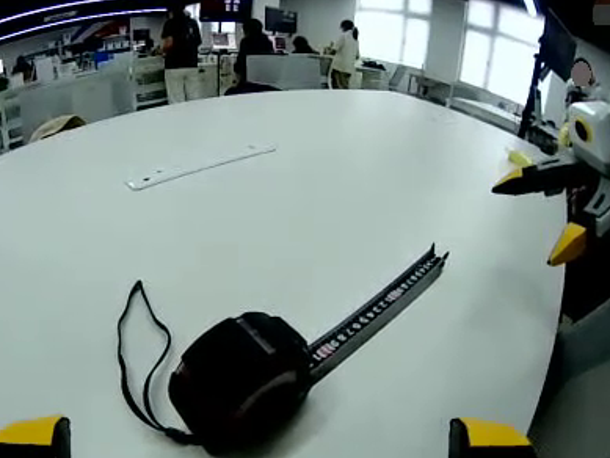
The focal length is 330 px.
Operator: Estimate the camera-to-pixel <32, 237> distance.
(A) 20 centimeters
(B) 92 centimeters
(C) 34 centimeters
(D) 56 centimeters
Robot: C
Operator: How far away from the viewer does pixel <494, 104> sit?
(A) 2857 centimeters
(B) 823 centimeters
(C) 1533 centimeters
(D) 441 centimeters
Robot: D
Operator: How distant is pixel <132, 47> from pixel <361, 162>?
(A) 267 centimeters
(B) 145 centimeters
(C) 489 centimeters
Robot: C
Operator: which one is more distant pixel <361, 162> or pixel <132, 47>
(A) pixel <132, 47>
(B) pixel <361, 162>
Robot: A
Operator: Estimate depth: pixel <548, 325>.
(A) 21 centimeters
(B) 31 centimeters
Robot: B
